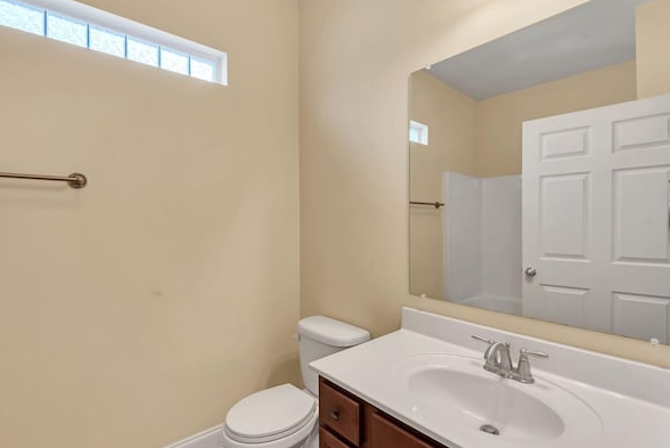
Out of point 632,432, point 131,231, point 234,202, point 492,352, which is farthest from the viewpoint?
point 234,202

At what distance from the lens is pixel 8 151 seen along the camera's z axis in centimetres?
126

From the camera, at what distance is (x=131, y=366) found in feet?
5.10

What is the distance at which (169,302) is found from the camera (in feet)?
5.43

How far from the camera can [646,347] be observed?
96cm

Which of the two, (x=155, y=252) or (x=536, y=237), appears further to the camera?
(x=155, y=252)

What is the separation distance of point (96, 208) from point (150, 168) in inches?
11.3

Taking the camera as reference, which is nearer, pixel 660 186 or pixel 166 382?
pixel 660 186

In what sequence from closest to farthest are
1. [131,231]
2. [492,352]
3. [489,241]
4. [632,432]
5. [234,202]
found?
[632,432], [492,352], [489,241], [131,231], [234,202]

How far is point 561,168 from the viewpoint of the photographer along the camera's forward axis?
1.11 metres

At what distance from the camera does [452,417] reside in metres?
0.95

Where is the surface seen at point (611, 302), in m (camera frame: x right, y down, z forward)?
(0.83, 0.23, 1.02)

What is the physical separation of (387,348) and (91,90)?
5.34ft

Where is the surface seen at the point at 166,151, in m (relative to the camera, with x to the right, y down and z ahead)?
(-0.81, -0.35, 1.63)

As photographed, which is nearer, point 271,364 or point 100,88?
point 100,88

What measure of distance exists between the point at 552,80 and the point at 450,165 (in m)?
0.44

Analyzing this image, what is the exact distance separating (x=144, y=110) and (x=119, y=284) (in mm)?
807

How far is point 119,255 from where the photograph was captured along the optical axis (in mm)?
1510

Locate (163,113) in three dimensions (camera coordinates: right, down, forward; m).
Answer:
(-0.83, -0.53, 1.62)

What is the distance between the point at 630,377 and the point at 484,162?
0.79 meters

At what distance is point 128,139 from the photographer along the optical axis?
152 cm

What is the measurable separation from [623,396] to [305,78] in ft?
6.64

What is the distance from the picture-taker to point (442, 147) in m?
1.43
